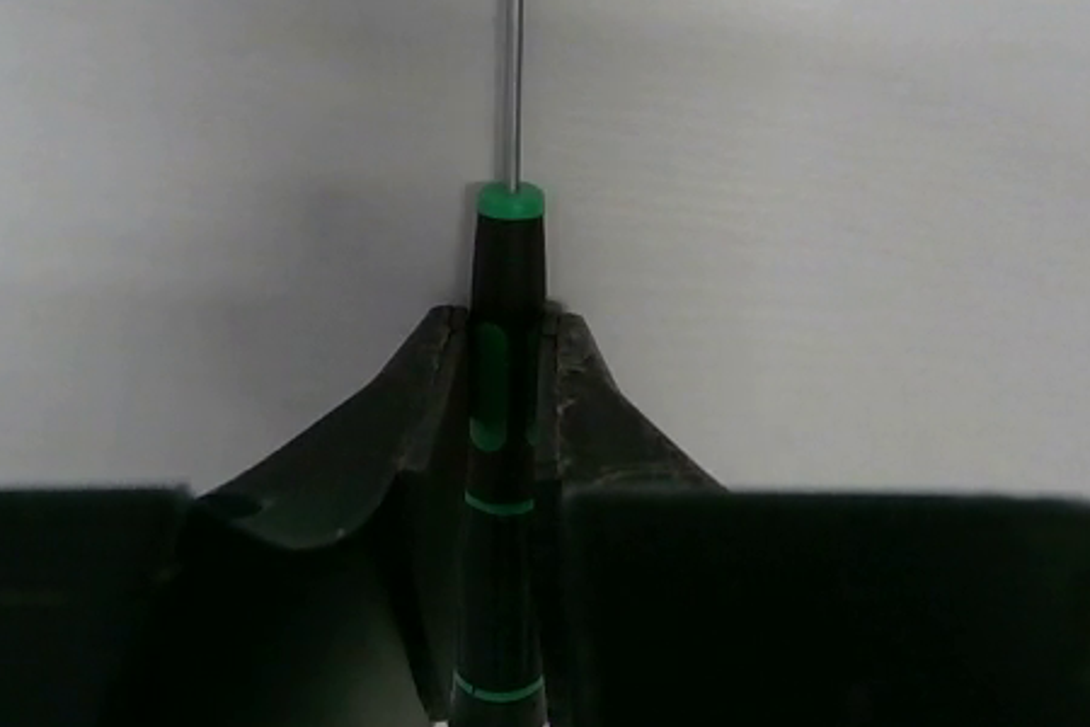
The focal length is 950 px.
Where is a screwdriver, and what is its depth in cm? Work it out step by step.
Location: (500, 689)
Edges: (471, 290), (546, 291)
Size in the image = √((546 − 471)² + (291 − 290)²) = 75 px
Real size ≈ 1.1 cm
Depth = focal length × real size ÷ size in the image = 950 × 1.1 ÷ 75 = 13.9 cm
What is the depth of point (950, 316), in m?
0.154
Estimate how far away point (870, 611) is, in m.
0.032
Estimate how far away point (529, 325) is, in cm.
14.1
